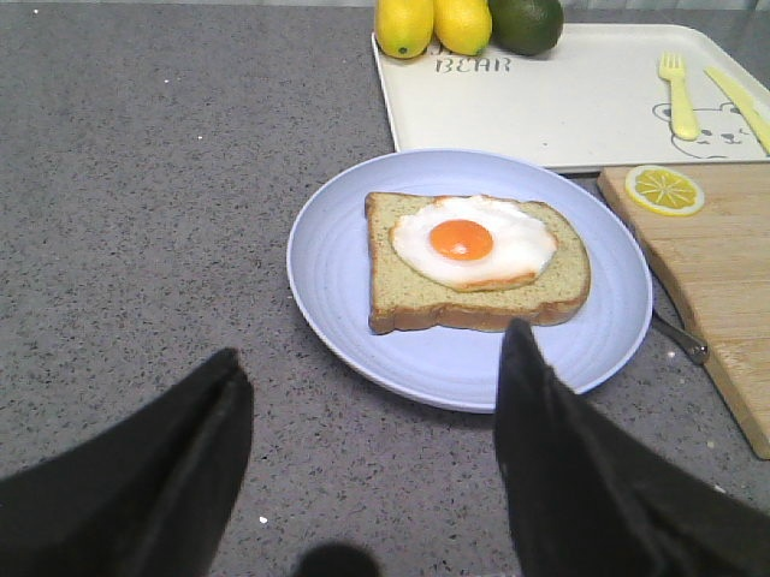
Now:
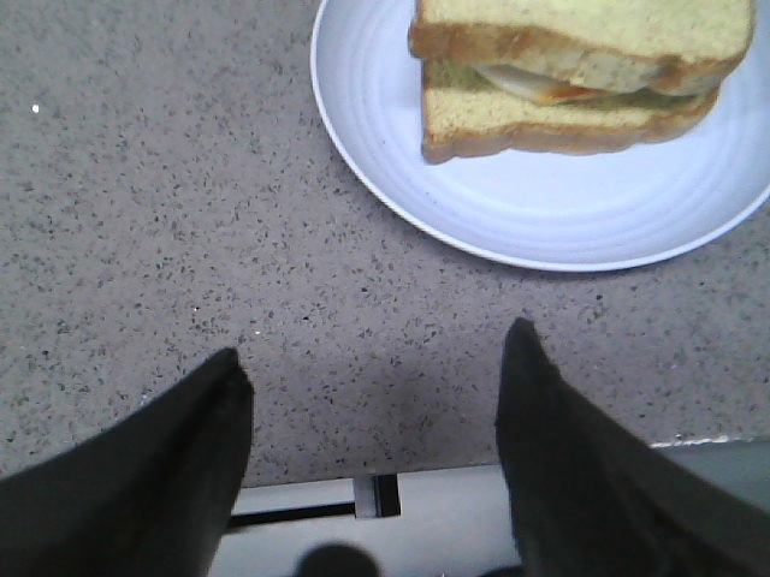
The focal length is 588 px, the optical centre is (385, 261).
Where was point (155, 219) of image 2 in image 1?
[142, 374]
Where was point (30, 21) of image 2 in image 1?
[59, 222]
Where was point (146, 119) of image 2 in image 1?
[145, 297]
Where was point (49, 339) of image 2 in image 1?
hidden
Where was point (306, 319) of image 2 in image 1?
[264, 458]
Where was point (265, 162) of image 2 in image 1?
[241, 331]
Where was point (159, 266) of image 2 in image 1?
hidden
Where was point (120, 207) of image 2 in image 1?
[113, 363]
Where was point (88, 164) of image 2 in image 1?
[90, 329]
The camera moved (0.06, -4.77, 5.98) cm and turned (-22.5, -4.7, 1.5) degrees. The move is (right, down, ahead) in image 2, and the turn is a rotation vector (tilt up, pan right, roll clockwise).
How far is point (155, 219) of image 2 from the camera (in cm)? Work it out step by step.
Same point in image 1: (142, 374)
Lens distortion: small
Corrected for the turn = (142, 374) rotated by (22.5, 4.7, -1.5) degrees = (197, 146)
Parallax in y = 146 - 219 = -73 px
Pixels from centre = 146 - 261 = -115 px
Depth = (focal length × move down - pixels from centre × move ahead) / parallax = (588 × (-4.77) - (-115) × 5.98) / (-73) = (-2804.76 - (-687.7)) / (-73) = -2117.06 / (-73) = 29.0 cm
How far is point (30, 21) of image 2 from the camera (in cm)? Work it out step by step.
Same point in image 1: (59, 222)
Lens distortion: small
Corrected for the turn = (59, 222) rotated by (22.5, 4.7, -1.5) degrees = (85, -13)
Parallax in x = 85 - 30 = 55 px
Pixels from centre = 85 - 385 = -300 px
Depth = (focal length × move right - pixels from centre × move ahead) / parallax = (588 × 0.06 - (-300) × 5.98) / 55 = (35.28 - (-1794)) / 55 = 1829.28 / 55 = 33.3 cm
